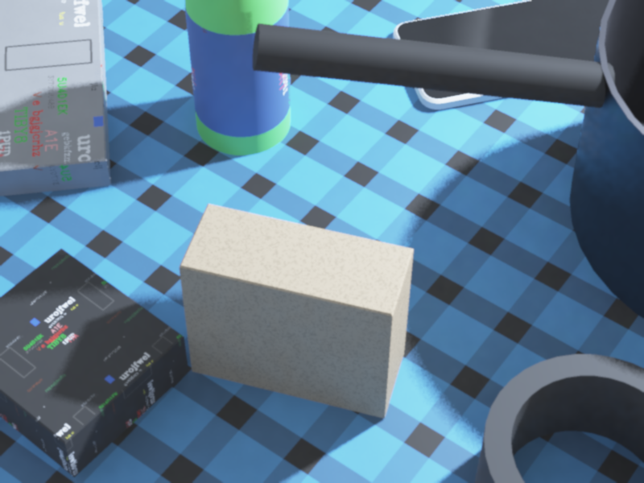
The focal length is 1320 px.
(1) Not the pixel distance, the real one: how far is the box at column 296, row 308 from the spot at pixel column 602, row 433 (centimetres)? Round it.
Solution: 16 centimetres
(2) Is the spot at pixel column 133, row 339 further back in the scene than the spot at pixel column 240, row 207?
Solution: no
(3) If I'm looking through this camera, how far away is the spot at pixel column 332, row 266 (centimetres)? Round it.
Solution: 59 centimetres
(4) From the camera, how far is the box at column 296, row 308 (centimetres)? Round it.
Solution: 59 centimetres
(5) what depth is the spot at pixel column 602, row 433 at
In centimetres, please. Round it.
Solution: 63 centimetres
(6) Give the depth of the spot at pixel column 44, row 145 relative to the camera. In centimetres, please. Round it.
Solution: 73 centimetres
